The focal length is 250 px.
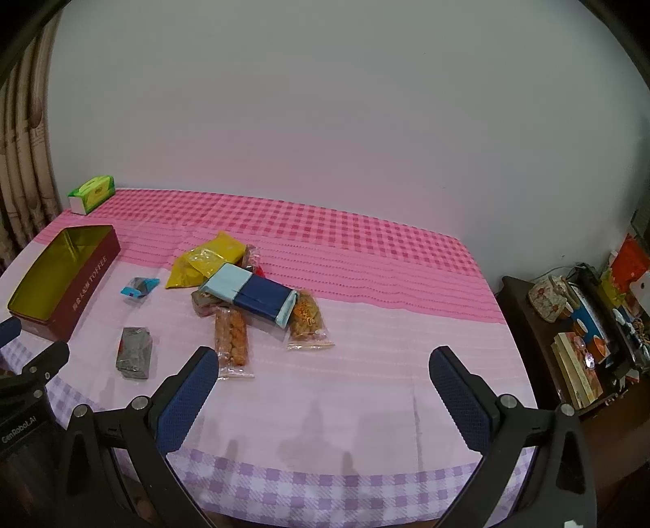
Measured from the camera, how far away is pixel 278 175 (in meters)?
0.539

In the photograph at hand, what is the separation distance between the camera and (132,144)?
46.6 cm

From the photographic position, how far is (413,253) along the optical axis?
50.2cm

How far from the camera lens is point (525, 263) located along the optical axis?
62.6cm

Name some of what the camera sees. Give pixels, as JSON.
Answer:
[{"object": "red tin", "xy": [86, 285]}]

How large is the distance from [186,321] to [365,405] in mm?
246

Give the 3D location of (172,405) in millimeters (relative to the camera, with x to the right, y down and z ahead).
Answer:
(-49, 42, 61)

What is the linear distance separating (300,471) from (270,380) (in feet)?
0.353

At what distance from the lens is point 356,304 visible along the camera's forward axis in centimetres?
36.7

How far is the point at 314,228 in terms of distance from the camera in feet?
1.660

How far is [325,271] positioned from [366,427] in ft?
0.827

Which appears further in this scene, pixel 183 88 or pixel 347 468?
pixel 183 88

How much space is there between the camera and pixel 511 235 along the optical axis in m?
0.573

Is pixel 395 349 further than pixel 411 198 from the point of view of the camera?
No

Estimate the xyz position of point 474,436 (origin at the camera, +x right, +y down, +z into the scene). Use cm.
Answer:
(5.0, 5.3, 5.9)

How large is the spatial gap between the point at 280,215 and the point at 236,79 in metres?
0.333

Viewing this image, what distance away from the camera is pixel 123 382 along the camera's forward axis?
202 millimetres

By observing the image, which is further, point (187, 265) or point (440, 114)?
point (440, 114)
